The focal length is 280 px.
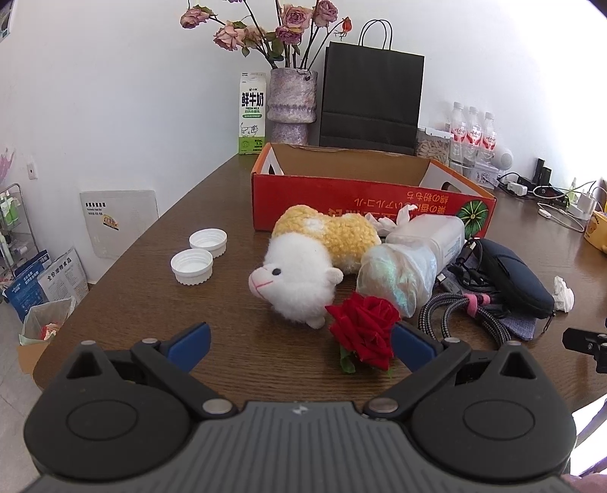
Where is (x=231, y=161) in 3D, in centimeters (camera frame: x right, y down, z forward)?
(-16.9, -22.3, 65.0)

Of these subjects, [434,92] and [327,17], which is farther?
[434,92]

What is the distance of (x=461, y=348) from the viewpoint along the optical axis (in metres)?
0.09

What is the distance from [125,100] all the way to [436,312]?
106.7 centimetres

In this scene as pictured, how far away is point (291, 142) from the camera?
70.8 centimetres

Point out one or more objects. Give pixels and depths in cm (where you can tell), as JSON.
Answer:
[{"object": "clear plastic bottle", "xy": [429, 235]}, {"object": "brown table", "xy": [152, 288], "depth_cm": 23.8}, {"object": "dark pouch", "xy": [512, 277], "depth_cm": 21.3}, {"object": "open red cardboard box", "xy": [360, 205], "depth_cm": 32.1}, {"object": "shiny plastic wrapper", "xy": [398, 271], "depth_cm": 19.7}, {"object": "red rose", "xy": [362, 330], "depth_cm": 16.9}]

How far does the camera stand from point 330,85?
62.4 cm

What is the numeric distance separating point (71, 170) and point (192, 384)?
4.293 ft

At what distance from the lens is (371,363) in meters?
0.16

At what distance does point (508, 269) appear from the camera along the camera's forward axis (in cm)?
22.3

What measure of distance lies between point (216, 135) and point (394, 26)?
2.123ft

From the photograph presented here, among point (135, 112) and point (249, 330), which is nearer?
point (249, 330)

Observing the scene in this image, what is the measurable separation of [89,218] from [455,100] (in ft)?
4.82

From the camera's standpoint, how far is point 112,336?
0.602 ft

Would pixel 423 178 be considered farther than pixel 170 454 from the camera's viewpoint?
Yes

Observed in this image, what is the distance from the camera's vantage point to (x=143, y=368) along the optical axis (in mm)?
75

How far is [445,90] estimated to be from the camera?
0.67 meters

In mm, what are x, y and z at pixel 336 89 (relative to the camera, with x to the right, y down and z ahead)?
(89, -415, 628)
